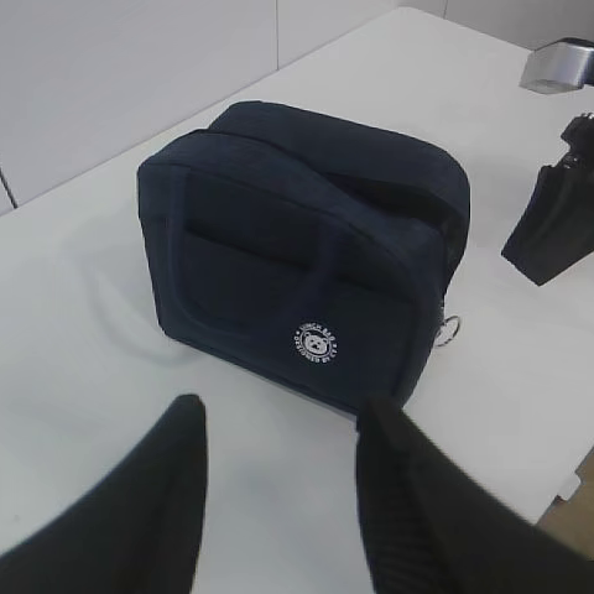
width of the bag at x=296, y=246 in scene (cm) = 22
